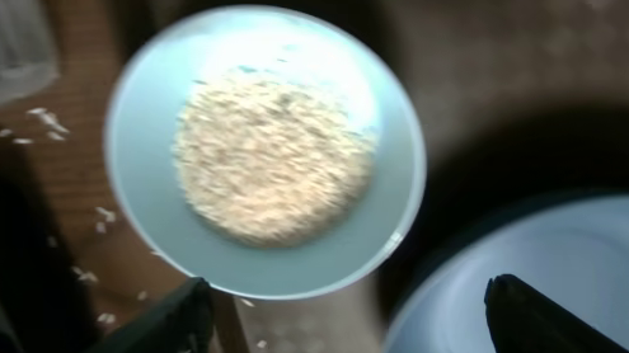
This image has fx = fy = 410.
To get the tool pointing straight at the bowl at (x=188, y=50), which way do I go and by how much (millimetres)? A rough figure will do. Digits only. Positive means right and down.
[-61, -38]
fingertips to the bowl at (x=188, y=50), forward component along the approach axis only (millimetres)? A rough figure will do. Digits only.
85
